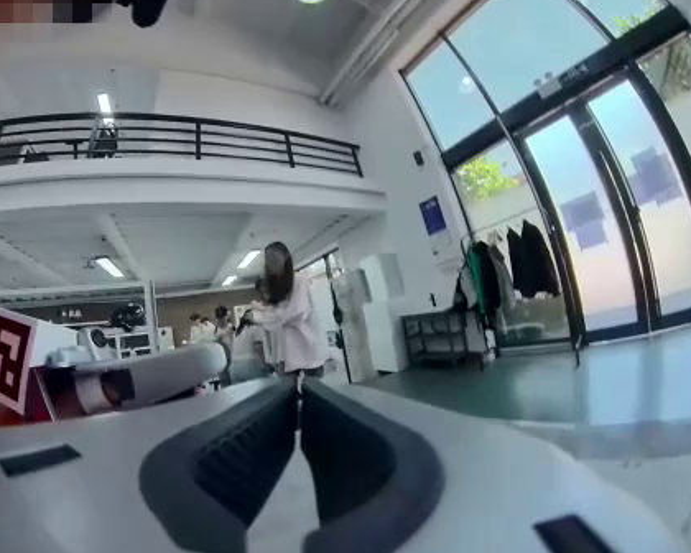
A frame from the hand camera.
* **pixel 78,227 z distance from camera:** 204.6 cm
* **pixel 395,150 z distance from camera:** 327.5 cm
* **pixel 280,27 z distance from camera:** 282.1 cm
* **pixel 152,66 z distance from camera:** 217.6 cm
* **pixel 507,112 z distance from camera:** 226.2 cm
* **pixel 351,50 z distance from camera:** 332.3 cm
